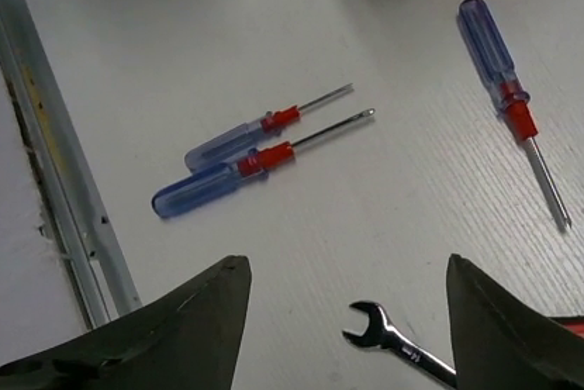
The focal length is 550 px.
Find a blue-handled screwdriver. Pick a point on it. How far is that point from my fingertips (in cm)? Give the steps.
Where the fingertips would meet: at (347, 271), depth ≈ 14.9 cm
Blue-handled screwdriver: at (490, 54), depth ≈ 35.3 cm
Ahead = object depth - fingertip depth = 35.3 - 14.9 = 20.4 cm
Right of the fingertips ≈ 8.3 cm
Down from the fingertips ≈ -11.6 cm
Distance = √(ahead² + right² + down²) = √(20.4² + 8.3² + (-11.6)²) = 24.9 cm
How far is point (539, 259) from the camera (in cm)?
33.4
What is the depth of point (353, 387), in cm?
33.8
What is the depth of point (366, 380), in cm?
33.8
